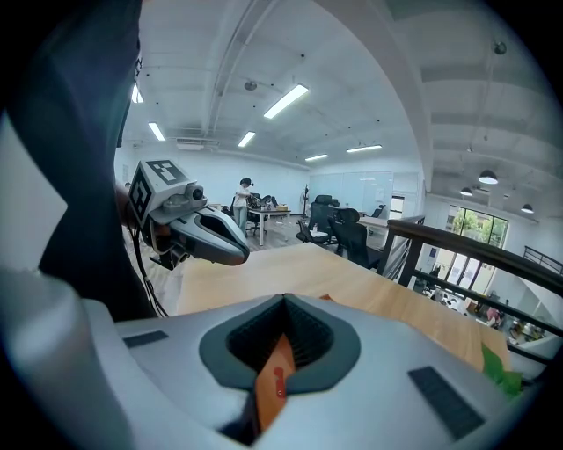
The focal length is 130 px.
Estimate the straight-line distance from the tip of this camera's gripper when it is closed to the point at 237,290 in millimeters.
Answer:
406

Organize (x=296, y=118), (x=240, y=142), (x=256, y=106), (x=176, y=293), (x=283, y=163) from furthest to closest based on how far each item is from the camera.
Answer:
(x=283, y=163), (x=240, y=142), (x=296, y=118), (x=256, y=106), (x=176, y=293)

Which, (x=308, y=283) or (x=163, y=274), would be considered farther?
(x=163, y=274)

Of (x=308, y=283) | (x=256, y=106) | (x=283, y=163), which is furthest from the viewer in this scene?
(x=283, y=163)

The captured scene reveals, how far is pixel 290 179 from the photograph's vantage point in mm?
6001

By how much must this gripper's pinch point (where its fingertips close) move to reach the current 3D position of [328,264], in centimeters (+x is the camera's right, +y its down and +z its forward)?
(25.0, 13.6, 55.6)

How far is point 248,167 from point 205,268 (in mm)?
5299

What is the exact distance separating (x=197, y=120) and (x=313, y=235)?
456.6 cm

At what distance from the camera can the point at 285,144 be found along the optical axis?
201.06 inches

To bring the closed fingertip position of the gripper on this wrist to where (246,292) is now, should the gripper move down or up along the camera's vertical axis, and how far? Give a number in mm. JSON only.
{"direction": "down", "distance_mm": 173}

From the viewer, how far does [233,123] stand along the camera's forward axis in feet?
11.26

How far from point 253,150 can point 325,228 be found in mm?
4540

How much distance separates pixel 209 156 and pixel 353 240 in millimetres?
5321

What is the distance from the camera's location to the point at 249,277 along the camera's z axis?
1.724 ft

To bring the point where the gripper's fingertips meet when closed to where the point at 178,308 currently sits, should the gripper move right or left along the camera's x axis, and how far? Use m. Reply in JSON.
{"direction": "left", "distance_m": 0.313}

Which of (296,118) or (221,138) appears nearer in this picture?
(296,118)

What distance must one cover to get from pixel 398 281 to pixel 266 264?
75.2 cm

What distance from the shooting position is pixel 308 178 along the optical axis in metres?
6.44

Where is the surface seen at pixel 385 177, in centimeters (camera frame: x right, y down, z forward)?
(378.3, -190.1, 394.6)

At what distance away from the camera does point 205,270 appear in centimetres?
53.6

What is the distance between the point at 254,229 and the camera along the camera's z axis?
3.77 m

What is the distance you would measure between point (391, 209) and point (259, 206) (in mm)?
4615

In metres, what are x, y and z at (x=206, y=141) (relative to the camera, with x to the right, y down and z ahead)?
(-2.631, -3.025, 3.747)

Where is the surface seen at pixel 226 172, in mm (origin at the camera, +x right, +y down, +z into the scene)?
(-2129, -2156, 4633)

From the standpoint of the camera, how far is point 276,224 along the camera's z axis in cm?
474.7

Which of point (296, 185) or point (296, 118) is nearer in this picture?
point (296, 118)

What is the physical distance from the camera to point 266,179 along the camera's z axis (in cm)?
546.2
